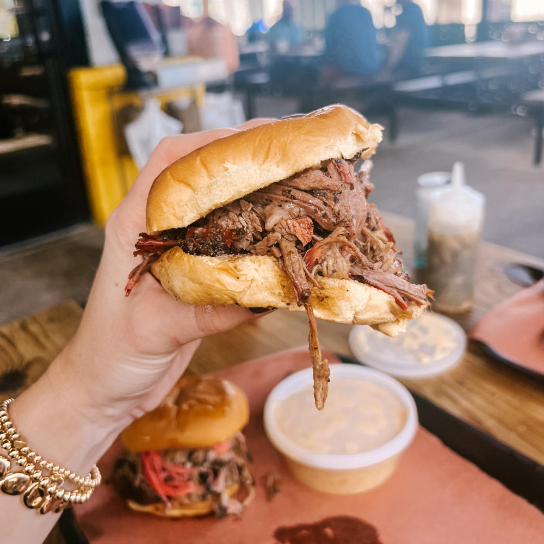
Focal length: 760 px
Grasp planning: width of the clear plastic cup seen at x=341, y=464 (cm)? Answer in a sentence.
Answer:
The span of the clear plastic cup seen at x=341, y=464 from edge to edge is 10.8 centimetres.
I'm wondering how far the plastic cup of white sauce seen at x=342, y=429 is from the clear plastic cup seen at x=341, y=464. Answer in cm. Answer in a sentence.
Answer:
As the crow flies, the clear plastic cup seen at x=341, y=464 to the plastic cup of white sauce seen at x=342, y=429 is 4.4 centimetres.
Can you estimate how wide the plastic cup of white sauce seen at x=342, y=429 actually is (cm)? Answer in a sentence.
Answer:
The span of the plastic cup of white sauce seen at x=342, y=429 from edge to edge is 11.8 centimetres.
